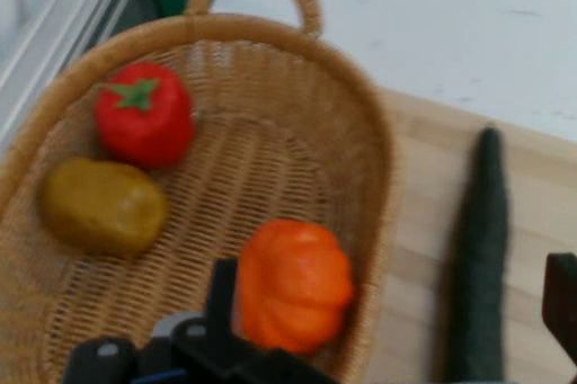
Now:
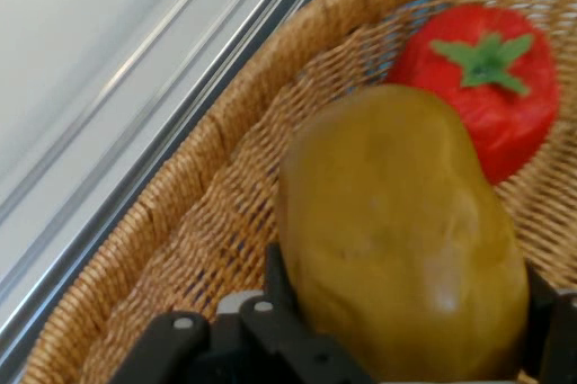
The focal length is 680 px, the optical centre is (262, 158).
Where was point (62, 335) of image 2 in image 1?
out of view
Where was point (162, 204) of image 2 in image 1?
out of view
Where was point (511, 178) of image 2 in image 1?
[205, 150]
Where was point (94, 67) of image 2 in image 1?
out of view
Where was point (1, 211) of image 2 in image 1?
out of view
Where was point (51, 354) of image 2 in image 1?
out of view
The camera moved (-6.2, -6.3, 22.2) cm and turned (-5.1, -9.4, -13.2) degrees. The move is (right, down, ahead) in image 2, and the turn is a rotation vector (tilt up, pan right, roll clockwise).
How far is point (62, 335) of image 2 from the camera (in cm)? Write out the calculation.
Same point in image 1: out of view, so can't triangulate
Estimated depth ~ 22.6 cm
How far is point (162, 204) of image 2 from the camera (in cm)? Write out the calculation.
Same point in image 1: out of view, so can't triangulate
Estimated depth ~ 24.9 cm
